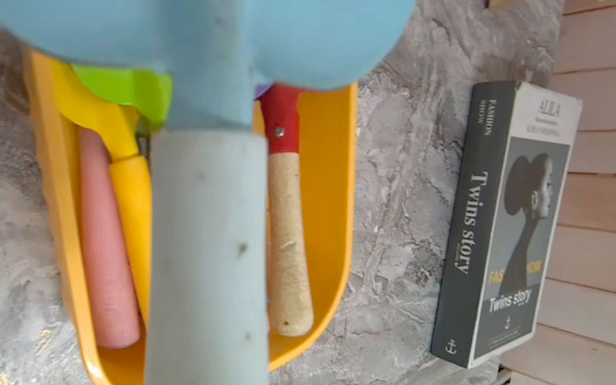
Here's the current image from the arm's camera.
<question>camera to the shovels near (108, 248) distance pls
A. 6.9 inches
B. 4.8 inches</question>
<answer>A</answer>
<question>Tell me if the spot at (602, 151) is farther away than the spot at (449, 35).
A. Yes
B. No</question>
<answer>A</answer>
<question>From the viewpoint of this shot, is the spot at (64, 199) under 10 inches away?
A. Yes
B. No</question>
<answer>A</answer>
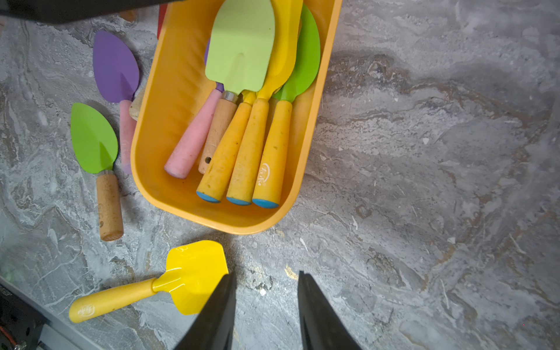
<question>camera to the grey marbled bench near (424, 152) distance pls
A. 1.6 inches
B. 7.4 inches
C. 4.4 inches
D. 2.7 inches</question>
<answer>B</answer>
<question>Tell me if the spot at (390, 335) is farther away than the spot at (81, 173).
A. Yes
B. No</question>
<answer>B</answer>
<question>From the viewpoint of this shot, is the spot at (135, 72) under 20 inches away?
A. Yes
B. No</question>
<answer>A</answer>
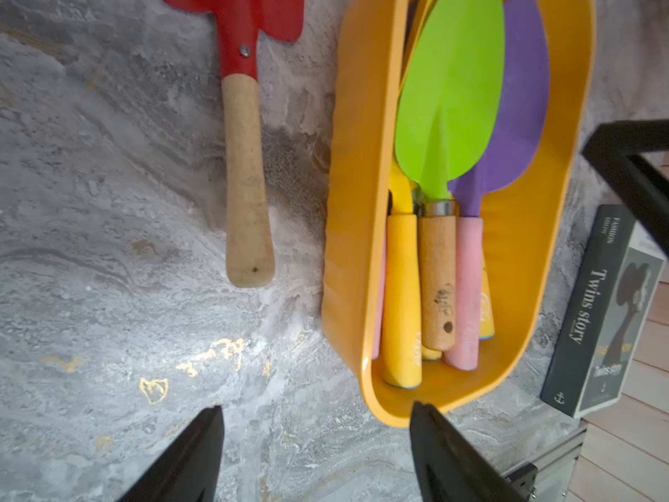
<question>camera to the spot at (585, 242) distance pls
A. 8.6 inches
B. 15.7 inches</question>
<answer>B</answer>
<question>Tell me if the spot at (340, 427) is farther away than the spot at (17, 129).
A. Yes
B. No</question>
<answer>A</answer>
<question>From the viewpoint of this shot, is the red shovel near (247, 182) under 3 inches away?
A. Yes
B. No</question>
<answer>B</answer>
